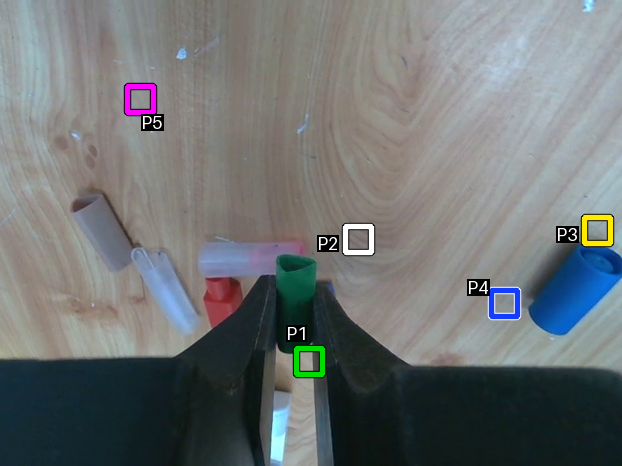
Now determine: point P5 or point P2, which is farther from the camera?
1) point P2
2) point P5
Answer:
1
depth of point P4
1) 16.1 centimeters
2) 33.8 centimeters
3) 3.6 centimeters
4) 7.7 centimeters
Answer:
1
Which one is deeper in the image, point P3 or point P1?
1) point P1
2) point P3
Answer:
1
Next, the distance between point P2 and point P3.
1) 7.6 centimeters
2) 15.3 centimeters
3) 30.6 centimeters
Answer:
1
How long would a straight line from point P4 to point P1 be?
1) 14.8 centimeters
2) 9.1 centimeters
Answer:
2
